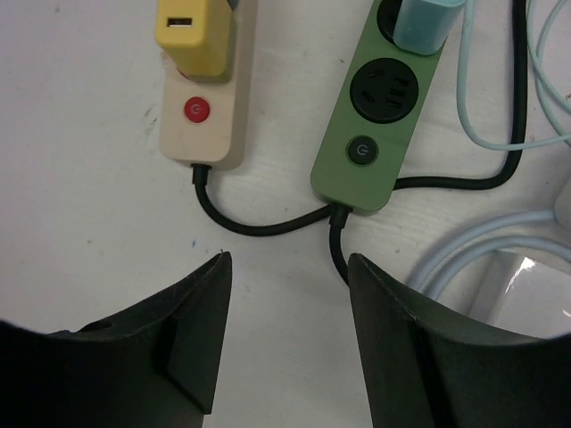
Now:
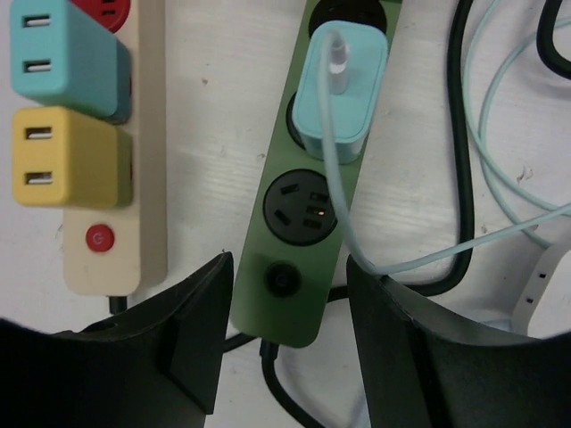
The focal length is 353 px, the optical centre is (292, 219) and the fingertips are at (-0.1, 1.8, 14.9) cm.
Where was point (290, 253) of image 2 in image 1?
[371, 129]
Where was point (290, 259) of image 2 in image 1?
[370, 134]
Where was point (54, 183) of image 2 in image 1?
[194, 27]
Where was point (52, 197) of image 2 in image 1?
[189, 40]
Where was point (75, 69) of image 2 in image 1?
out of view
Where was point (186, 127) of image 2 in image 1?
[274, 32]
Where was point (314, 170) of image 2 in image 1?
[399, 60]
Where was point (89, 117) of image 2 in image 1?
out of view
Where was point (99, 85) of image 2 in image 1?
out of view
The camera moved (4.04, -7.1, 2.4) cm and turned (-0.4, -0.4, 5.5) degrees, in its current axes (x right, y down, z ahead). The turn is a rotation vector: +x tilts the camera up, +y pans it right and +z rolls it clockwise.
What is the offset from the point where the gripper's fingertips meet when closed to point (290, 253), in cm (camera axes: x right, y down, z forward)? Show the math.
In image 1: (371, 129)
Lens distortion: small
Without the rotation = (371, 129) rotated by (0.4, 0.4, -5.5) degrees = (365, 119)
Disparity in y = 119 − 253 = -134 px
Pixels from centre = 119 − 219 = -100 px
Depth = (focal length × move down − pixels from centre × move ahead) / disparity = (353 × (-7.1) − (-100) × 2.4) / (-134) = (-2506.3 − (-240)) / (-134) = -2266.3 / (-134) = 16.9 cm
Right of the camera = (x − centre x) × depth / focal length = (290 − 292) × 16.9 / 353 = -0.1 cm
Down from the camera = (y − centre y) × depth / focal length = (253 − 219) × 16.9 / 353 = 1.6 cm
Offset = (right, down, depth) − fingertips = (-0.1, 1.6, 16.9) − (-0.1, 1.8, 14.9) = (0.0, -0.2, 2.0) cm
Would closing now pinch that exact spot? maybe
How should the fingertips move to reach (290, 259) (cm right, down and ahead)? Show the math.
In image 1: (370, 134)
Lens distortion: small
Without the rotation = (370, 134) rotated by (0.4, 0.4, -5.5) degrees = (364, 124)
Disparity in y = 124 − 259 = -135 px
Pixels from centre = 124 − 219 = -95 px
Depth = (focal length × move down − pixels from centre × move ahead) / disparity = (353 × (-7.1) − (-95) × 2.4) / (-135) = (-2506.3 − (-228)) / (-135) = -2278.3 / (-135) = 16.9 cm
Right of the camera = (x − centre x) × depth / focal length = (290 − 292) × 16.9 / 353 = -0.1 cm
Down from the camera = (y − centre y) × depth / focal length = (259 − 219) × 16.9 / 353 = 1.9 cm
Offset = (right, down, depth) − fingertips = (-0.1, 1.9, 16.9) − (-0.1, 1.8, 14.9) = (0.0, 0.1, 2.0) cm
Would closing now pinch that exact spot? maybe
